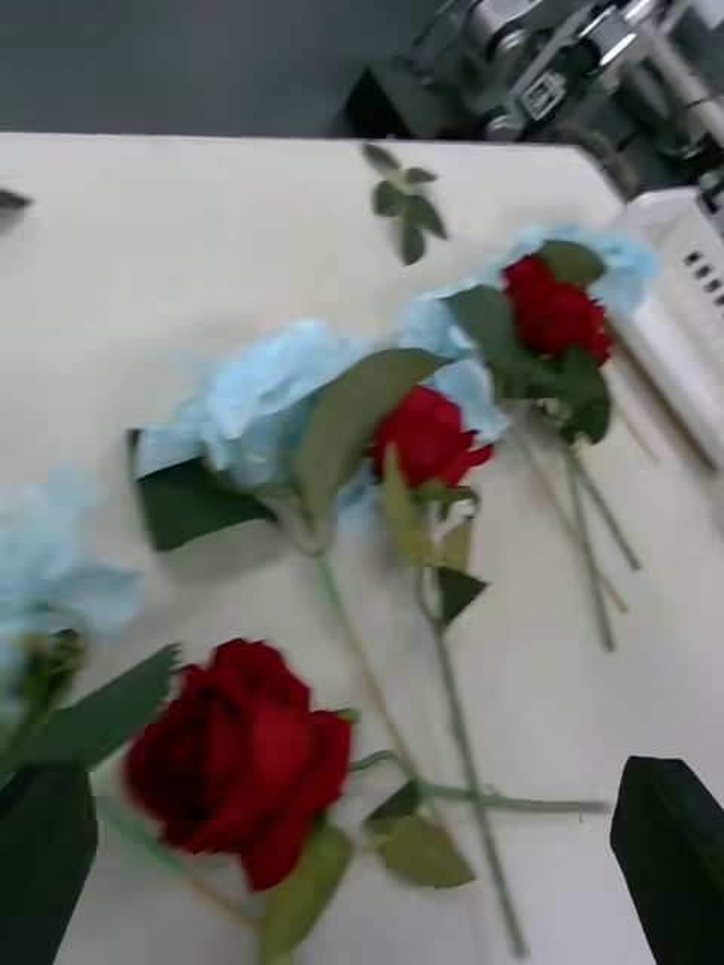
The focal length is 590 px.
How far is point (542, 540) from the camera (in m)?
0.481
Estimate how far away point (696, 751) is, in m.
0.474
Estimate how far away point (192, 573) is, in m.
0.306
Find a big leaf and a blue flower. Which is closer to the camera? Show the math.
Big leaf: at (338, 433), depth: about 29.9 cm
Blue flower: at (245, 410), depth: about 26.0 cm
Depths: 26.0 < 29.9
Answer: blue flower
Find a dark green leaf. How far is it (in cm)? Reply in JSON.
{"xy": [293, 909], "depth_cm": 25.5}
